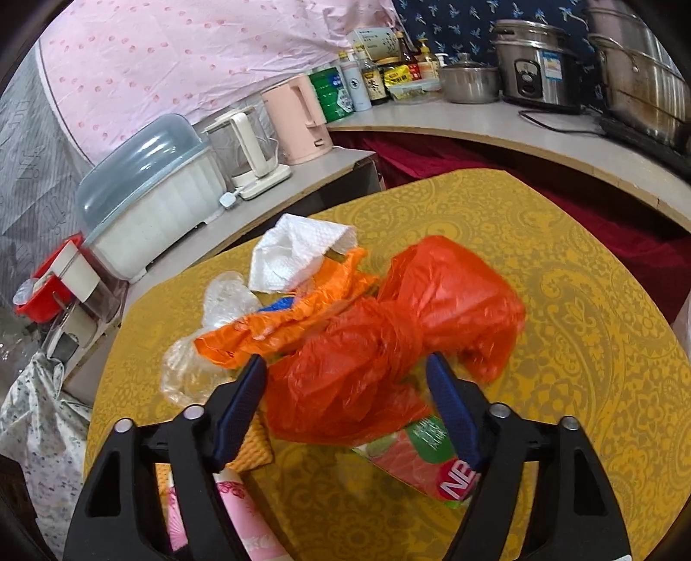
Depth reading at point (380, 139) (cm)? 61.0 cm.
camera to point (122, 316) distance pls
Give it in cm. 43.1 cm.
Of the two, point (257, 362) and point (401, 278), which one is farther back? Point (401, 278).
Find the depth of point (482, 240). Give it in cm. 23.7 cm.
